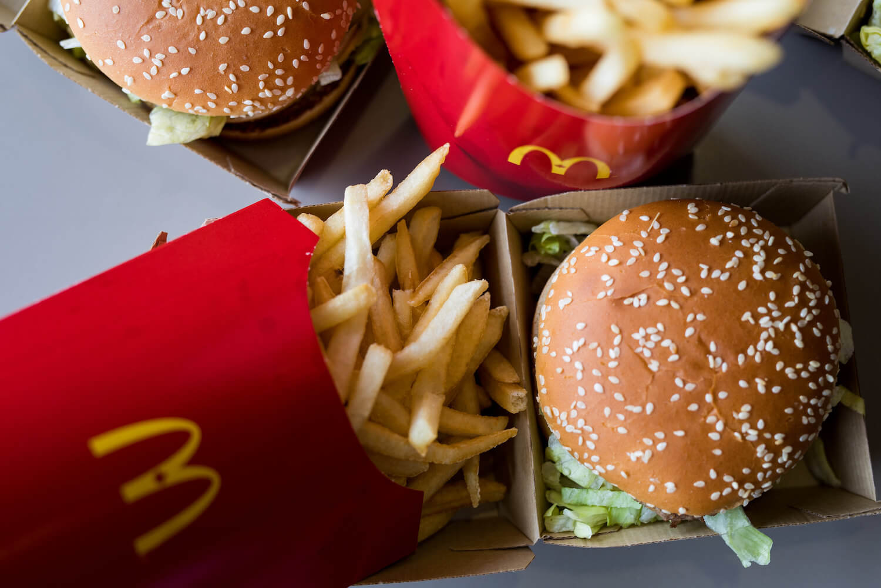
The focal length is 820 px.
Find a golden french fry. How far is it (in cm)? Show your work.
Position in the image: (352, 279)
Edge pixels: (343, 398), (362, 185)
Size in pixels = sqrt((362 - 343)^2 + (398 - 185)^2) = 214 px
Real size: about 6.7 cm
Depth = focal length * real size / size in pixels = 820 * 6.7 / 214 = 25.7 cm
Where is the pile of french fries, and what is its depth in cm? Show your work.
Position in the image: (414, 341)
Edge pixels: (369, 183), (459, 508)
Size in pixels = sqrt((459 - 369)^2 + (508 - 183)^2) = 337 px
Real size: about 11.0 cm
Depth = focal length * real size / size in pixels = 820 * 11.0 / 337 = 26.8 cm
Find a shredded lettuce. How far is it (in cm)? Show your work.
Position in the image: (181, 126)
Edge pixels: (150, 127), (225, 122)
Size in pixels = sqrt((225 - 150)^2 + (127 - 122)^2) = 75 px
Real size: about 3.0 cm
Depth = focal length * real size / size in pixels = 820 * 3.0 / 75 = 32.8 cm
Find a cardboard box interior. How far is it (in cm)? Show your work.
Position in the image: (513, 457)
Edge pixels: (481, 190), (484, 571)
Size in pixels = sqrt((484 - 481)^2 + (571 - 190)^2) = 381 px
Real size: about 13.8 cm
Depth = focal length * real size / size in pixels = 820 * 13.8 / 381 = 29.7 cm
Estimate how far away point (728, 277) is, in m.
0.262
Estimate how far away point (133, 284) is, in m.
0.231
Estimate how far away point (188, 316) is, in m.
0.230
